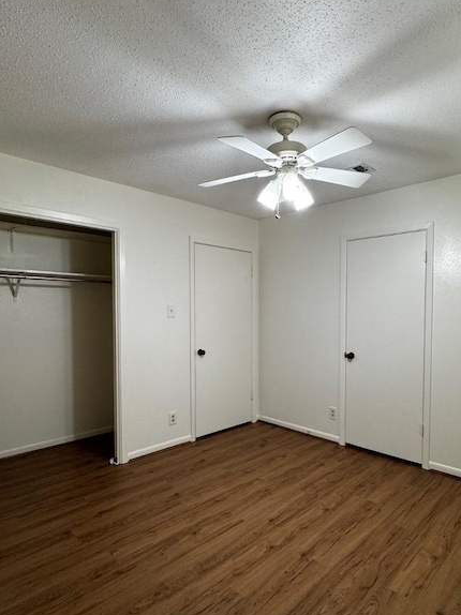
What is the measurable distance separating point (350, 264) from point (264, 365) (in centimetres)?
166

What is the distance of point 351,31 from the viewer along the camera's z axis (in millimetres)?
1421

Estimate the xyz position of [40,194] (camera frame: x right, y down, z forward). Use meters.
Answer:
(-1.43, -0.86, 2.98)

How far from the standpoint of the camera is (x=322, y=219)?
3712mm

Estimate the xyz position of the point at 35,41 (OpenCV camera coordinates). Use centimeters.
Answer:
(-80, -111, 166)

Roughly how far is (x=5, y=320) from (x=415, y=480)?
4027 millimetres

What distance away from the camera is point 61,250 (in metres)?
4.09

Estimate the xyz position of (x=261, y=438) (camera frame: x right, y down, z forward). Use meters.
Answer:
(0.36, 1.45, 3.77)

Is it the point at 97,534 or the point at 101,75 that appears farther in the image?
the point at 97,534

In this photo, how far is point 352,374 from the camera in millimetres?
3405

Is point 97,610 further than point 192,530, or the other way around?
point 192,530

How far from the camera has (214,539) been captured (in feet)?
6.98

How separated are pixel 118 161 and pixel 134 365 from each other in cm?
175

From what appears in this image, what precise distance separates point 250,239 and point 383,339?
6.56 feet

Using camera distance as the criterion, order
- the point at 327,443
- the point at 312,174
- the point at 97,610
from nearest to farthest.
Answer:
the point at 97,610 < the point at 312,174 < the point at 327,443

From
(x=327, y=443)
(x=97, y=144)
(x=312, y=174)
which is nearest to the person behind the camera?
(x=312, y=174)

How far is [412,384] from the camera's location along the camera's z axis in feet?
9.72

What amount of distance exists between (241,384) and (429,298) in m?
2.32

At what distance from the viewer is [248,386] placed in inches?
169

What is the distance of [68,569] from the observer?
6.47 feet

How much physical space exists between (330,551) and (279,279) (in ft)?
9.29

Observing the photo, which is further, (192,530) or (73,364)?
(73,364)

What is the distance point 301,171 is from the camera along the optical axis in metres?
2.08
